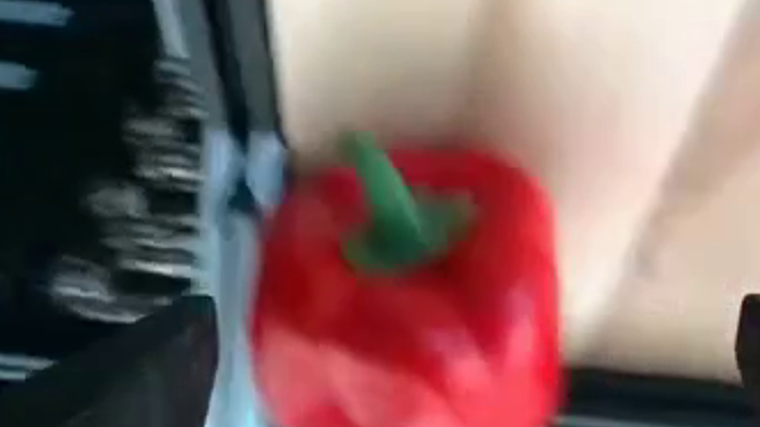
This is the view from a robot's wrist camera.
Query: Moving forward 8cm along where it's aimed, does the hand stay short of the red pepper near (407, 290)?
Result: No
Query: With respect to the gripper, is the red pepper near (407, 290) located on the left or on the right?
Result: Left
